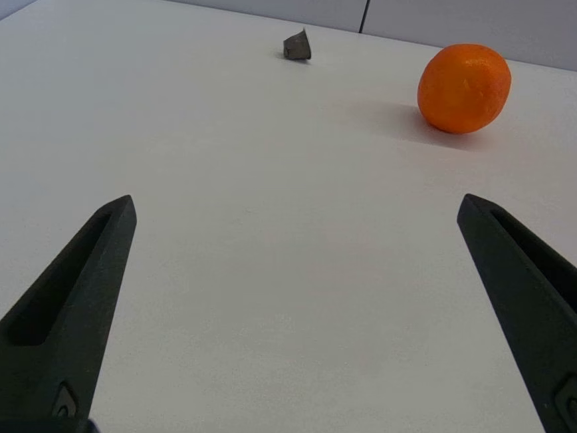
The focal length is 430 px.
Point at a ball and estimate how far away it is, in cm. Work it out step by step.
Pixel: (463, 88)
Endpoints: (464, 44), (464, 134)
Apparent size = 134 - 44 = 90 px
Physical size ~ 7.4 cm
Distance from the camera = focal length * physical size / apparent size = 430 * 7.4 / 90 = 35.4 cm
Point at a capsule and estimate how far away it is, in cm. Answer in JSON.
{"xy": [298, 46], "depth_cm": 47.3}
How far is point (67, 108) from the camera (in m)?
0.344
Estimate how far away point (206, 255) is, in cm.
24.4
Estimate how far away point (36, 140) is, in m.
0.305
